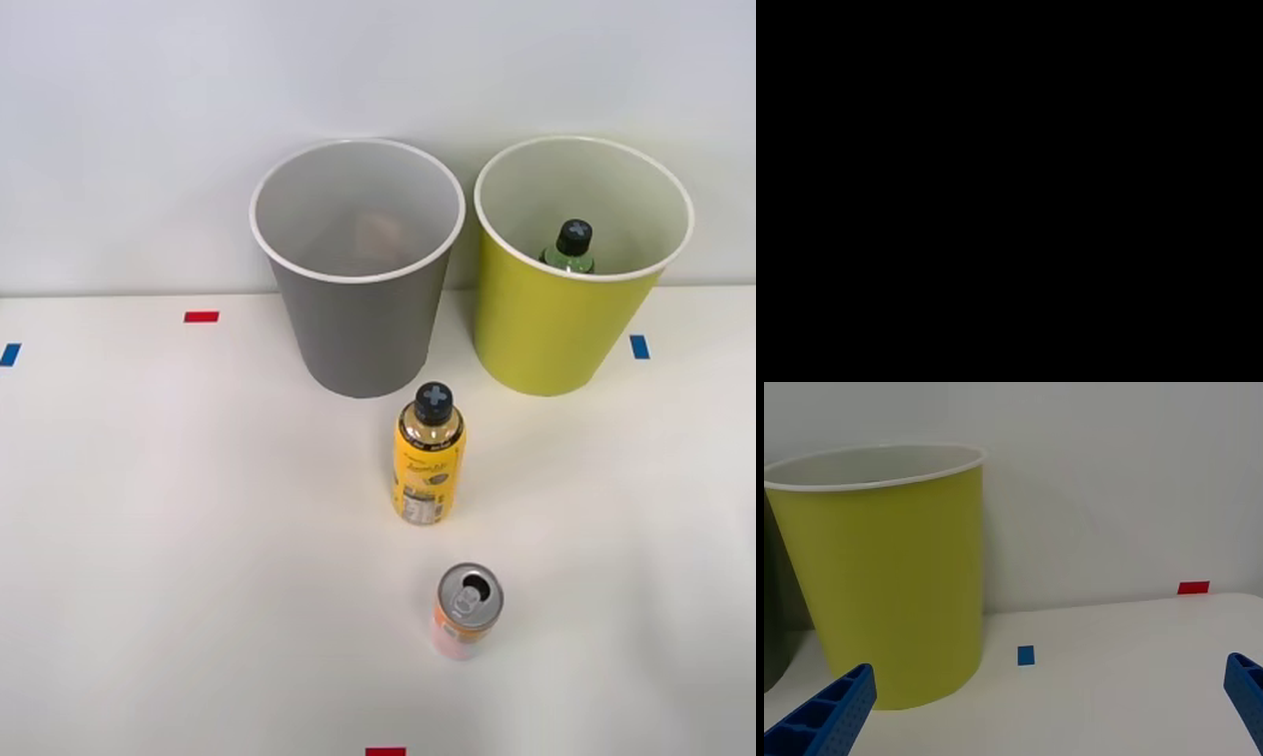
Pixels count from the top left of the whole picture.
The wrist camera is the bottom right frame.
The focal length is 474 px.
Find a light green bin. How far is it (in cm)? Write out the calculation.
Position in the image: (890, 571)
Edges: (797, 577), (982, 577)
Apparent span = 982 - 797 = 185 px
Physical span ≈ 17.0 cm
Distance = focal length × physical span / apparent span = 474 × 17.0 / 185 = 43.6 cm
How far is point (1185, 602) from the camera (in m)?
0.641
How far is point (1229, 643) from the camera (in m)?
0.547
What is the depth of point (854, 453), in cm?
52.5
